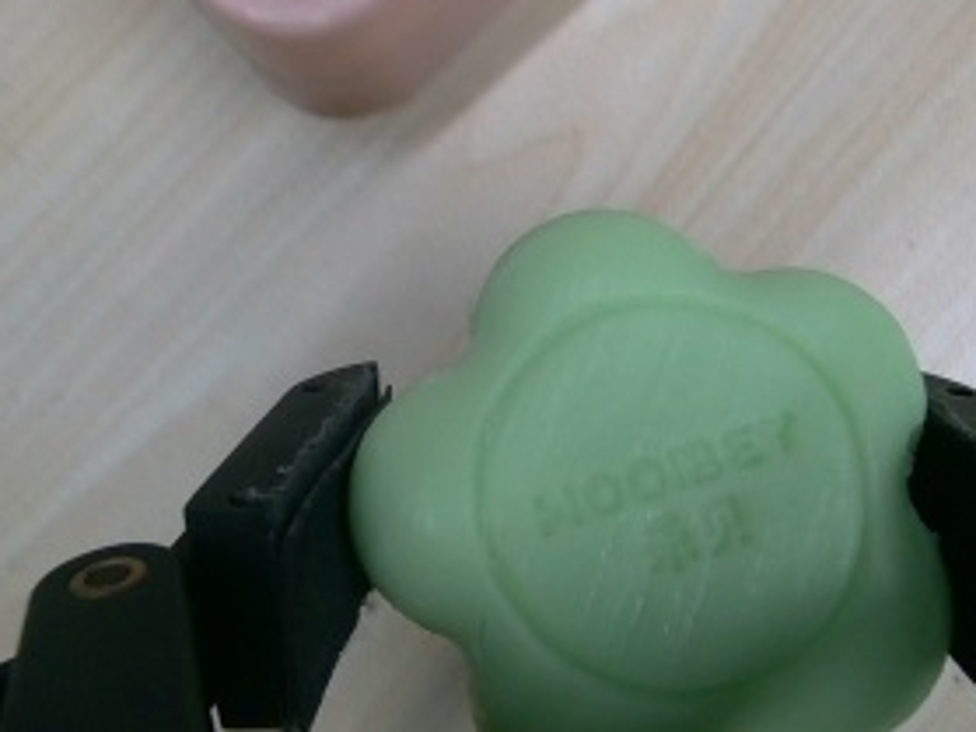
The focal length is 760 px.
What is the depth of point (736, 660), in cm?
7.3
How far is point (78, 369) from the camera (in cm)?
15.2
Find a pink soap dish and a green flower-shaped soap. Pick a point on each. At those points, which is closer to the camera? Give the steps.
Pink soap dish: pixel (344, 19), depth ≈ 12.4 cm
Green flower-shaped soap: pixel (634, 516), depth ≈ 7.3 cm
Comparison: 7.3 < 12.4
Closer to the camera: green flower-shaped soap
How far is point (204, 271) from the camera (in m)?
0.15
